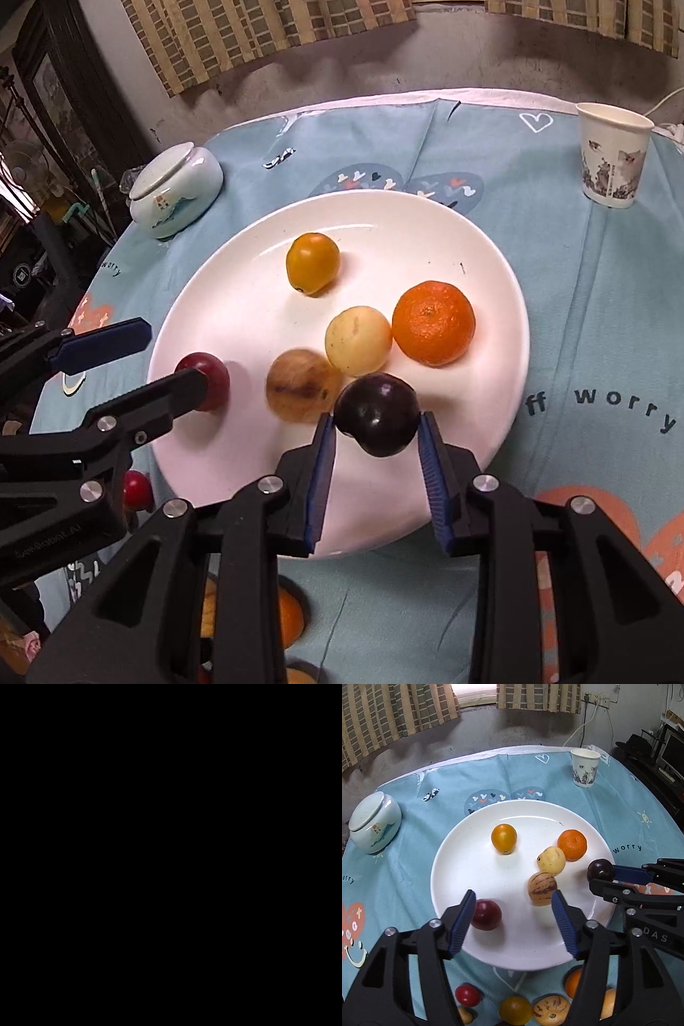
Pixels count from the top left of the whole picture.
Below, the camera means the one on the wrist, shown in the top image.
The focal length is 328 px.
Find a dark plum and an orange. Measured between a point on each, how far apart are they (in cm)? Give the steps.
Dark plum: pixel (378, 416), depth ≈ 10.6 cm
Orange: pixel (433, 330), depth ≈ 16.1 cm
Offset in the image plane ≈ 4.0 cm
Depth offset = 16.1 − 10.6 = 5.5 cm
Distance = √(offset in the image plane² + depth offset²) = √(4.0² + 5.5²) = 6.8 cm
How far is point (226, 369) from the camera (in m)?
0.20
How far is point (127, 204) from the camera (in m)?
1.02
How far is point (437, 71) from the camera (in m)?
0.66
